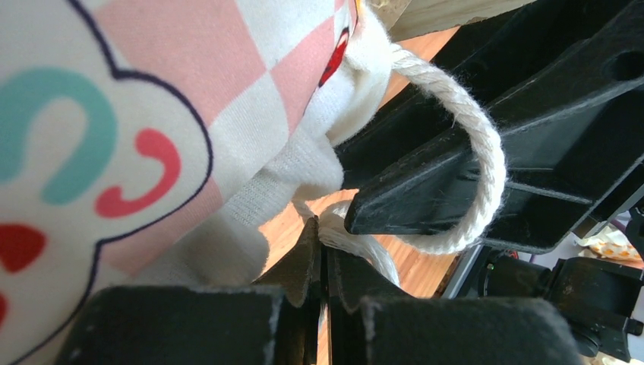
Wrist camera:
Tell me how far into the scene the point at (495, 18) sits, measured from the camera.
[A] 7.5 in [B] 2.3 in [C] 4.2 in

[C] 4.2 in

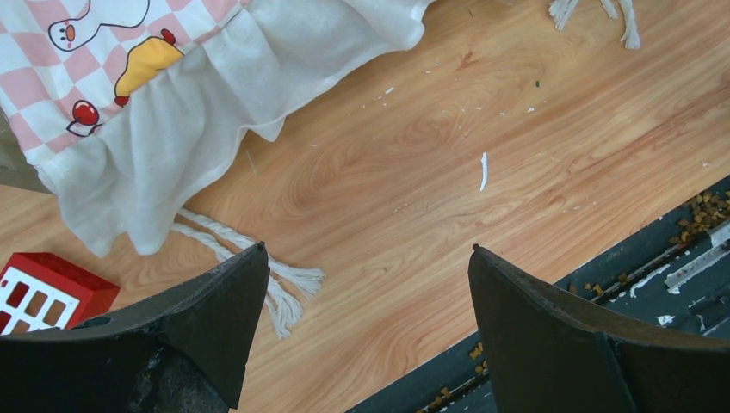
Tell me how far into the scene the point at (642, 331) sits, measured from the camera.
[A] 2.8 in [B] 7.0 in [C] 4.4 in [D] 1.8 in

[A] 2.8 in

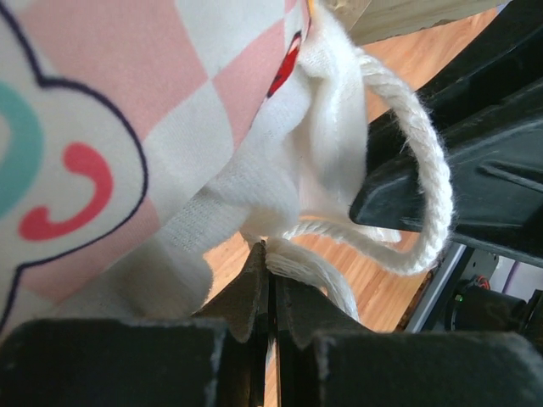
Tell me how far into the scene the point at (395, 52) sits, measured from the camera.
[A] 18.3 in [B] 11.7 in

[B] 11.7 in

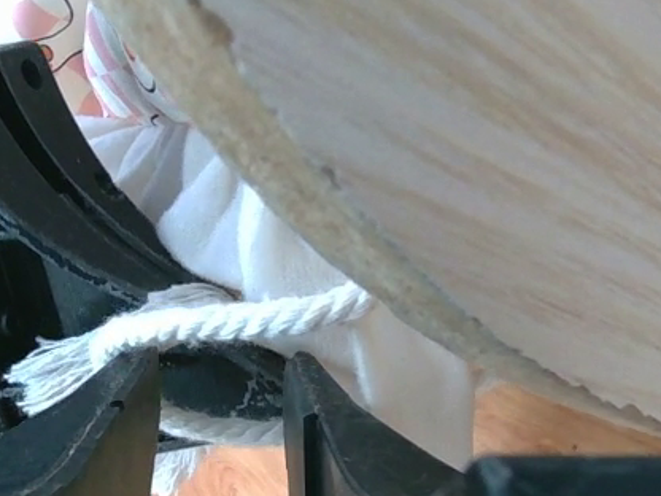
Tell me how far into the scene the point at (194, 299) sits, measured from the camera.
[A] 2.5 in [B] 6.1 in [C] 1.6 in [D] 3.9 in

[B] 6.1 in

